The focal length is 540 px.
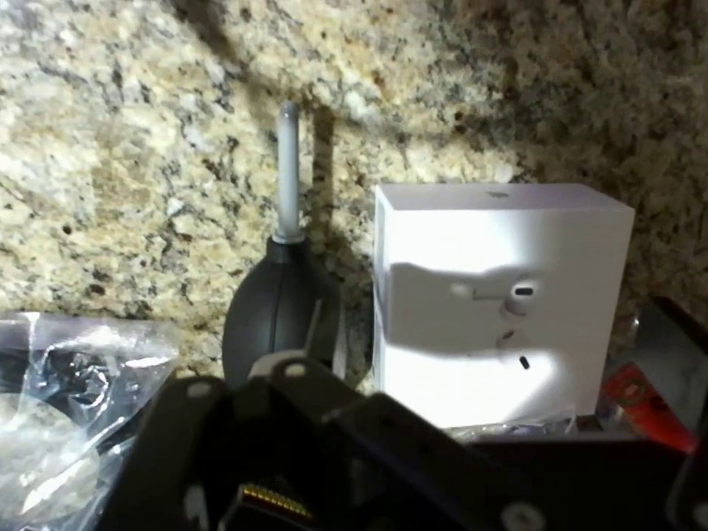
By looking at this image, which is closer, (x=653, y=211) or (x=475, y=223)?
(x=475, y=223)

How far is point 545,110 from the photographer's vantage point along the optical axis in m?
0.24

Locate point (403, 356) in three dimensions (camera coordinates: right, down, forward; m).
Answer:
(0.021, 0.038, 0.223)

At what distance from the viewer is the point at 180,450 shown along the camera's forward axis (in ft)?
0.30

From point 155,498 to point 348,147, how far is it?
0.18 m

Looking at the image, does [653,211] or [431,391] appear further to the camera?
[653,211]

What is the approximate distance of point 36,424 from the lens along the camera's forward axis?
0.24 meters

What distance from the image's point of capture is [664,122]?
24.9cm

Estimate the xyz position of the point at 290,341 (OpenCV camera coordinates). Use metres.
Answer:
(-0.025, 0.030, 0.216)

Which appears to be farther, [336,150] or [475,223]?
[336,150]

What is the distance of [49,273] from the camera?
0.24 m

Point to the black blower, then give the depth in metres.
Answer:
(264, 318), 0.216 metres

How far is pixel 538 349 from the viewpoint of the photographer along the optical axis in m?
0.23

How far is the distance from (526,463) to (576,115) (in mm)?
200

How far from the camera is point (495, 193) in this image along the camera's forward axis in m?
0.23

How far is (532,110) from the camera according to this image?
240 mm

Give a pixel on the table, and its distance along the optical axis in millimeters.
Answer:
(66,199), 231 millimeters

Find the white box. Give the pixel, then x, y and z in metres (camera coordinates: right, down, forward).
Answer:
[448, 310], at (0.038, 0.018, 0.217)

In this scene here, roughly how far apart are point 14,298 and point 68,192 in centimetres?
5.5

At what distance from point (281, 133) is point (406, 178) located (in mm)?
66
